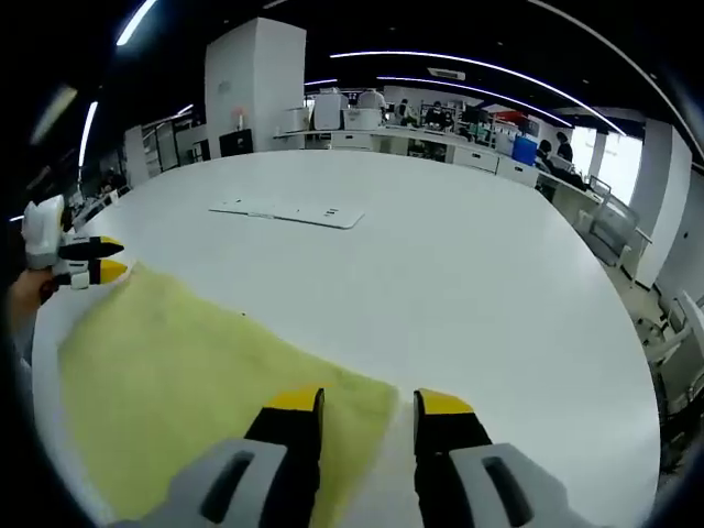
Question: what is distance between the spot at pixel column 442, row 218 and the garment at column 187, row 385
Report lengths in mm.
Answer: 363 mm.

Question: Would you say the table at column 462, row 253 or the garment at column 187, row 385 is farther from the camera?
Answer: The table.

Question: Please tell me the depth of the spot at pixel column 377, row 427 as seen from the camera. Report lengths in mm.
Answer: 111 mm.

Question: Give me the range from the camera to the spot at pixel column 204, row 239. Report lengths in mm.
Answer: 270 mm.

